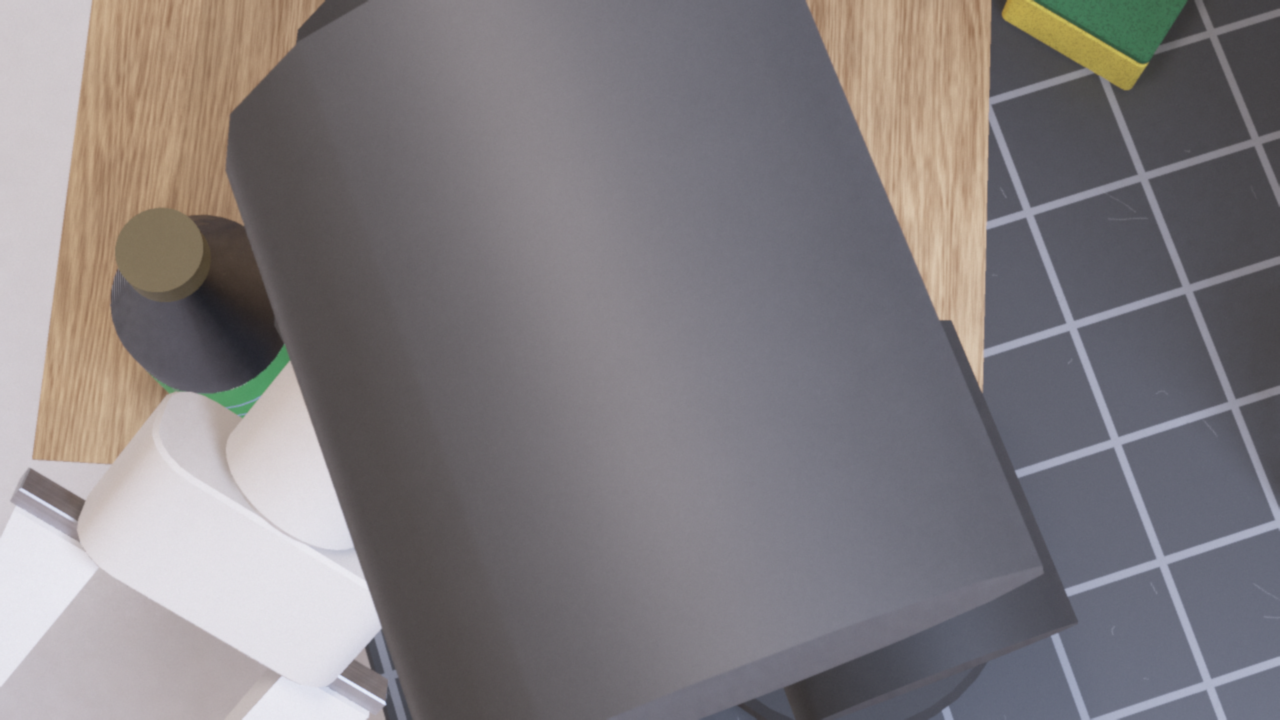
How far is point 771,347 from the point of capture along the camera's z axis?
296mm

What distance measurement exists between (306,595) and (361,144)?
11.68 inches

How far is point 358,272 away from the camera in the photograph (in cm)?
31.1

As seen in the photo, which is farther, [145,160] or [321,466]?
[145,160]

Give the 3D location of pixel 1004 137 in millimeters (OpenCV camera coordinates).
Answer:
(164, -100, 925)

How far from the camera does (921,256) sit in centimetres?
91.0

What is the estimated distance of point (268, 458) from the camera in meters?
0.56

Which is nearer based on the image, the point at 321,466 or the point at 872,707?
the point at 321,466

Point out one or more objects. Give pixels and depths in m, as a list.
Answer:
- bottle (196, 307): 0.720 m

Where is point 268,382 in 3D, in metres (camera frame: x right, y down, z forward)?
(-0.143, 0.009, 0.787)

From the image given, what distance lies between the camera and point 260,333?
0.75 meters

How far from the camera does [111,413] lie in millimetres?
893

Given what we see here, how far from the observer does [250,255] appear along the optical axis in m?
0.75

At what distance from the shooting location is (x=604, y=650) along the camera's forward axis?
0.29 meters

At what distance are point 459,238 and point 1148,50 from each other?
0.65 metres

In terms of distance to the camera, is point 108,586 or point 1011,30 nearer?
point 1011,30

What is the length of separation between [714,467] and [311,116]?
0.277ft

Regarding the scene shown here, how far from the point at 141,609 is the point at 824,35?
0.93 m
